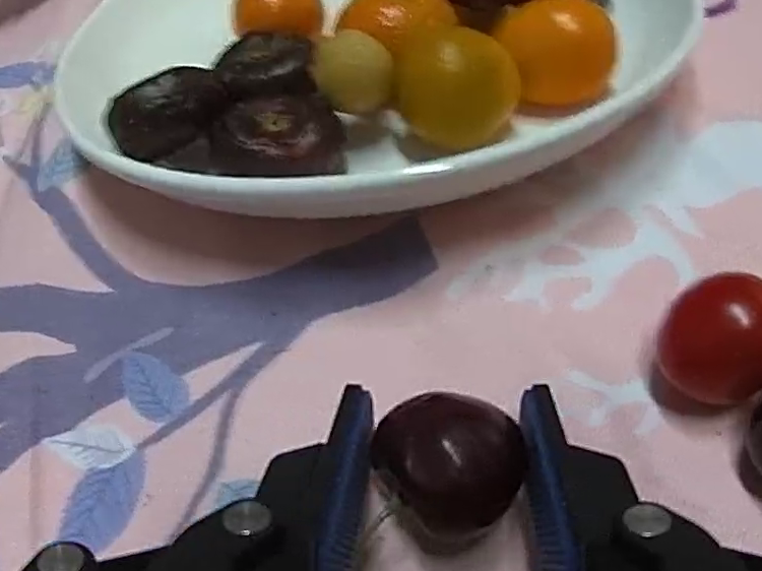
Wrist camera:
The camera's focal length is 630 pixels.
To push the red tomato located at 723,336 aside, should the gripper travel along the right or left part of the frame?

right

In a swap of the red tomato located at 723,336 and the dark cherry located at 448,457, is the red tomato located at 723,336's trip across the image toward the right or left?

left

Suppose you stand behind the camera facing the same way. Which shoulder, left or right, is the white plate located at 657,74 closer to?

right

If someone viewed this photo upside down, would the dark cherry located at 448,457 look lower than the red tomato located at 723,336 to them?

no

